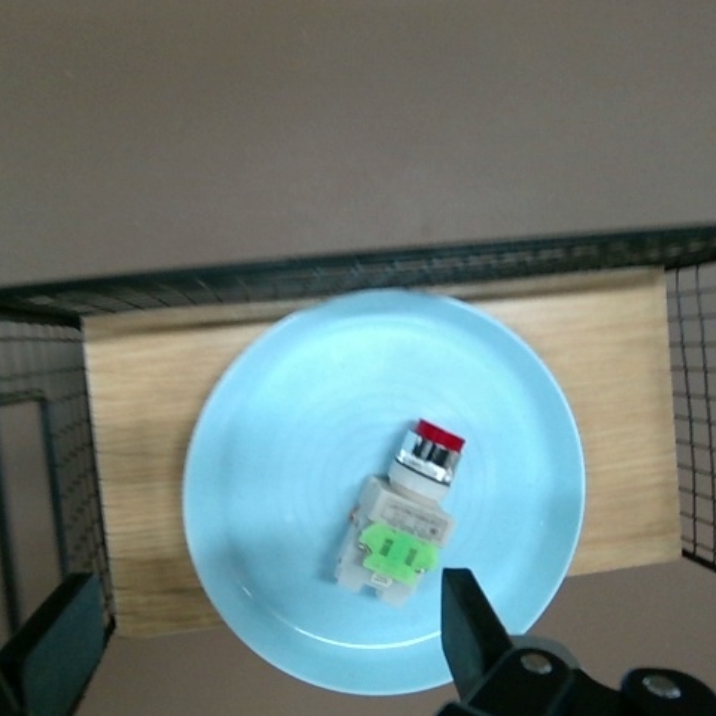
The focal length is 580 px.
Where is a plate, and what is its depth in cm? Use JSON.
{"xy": [276, 492], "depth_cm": 27.2}
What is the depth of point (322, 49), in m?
0.427
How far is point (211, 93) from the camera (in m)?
0.419
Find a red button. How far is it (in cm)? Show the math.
Position in the image: (404, 522)
Endpoints: (359, 493), (451, 530)
Size in the image = sqrt((451 - 359)**2 + (530 - 493)**2) = 99 px
Physical size ~ 4.3 cm
Distance from the camera = focal length * physical size / size in the image = 580 * 4.3 / 99 = 25.2 cm
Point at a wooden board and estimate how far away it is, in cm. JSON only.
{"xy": [142, 448], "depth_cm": 26.6}
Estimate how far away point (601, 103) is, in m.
0.451
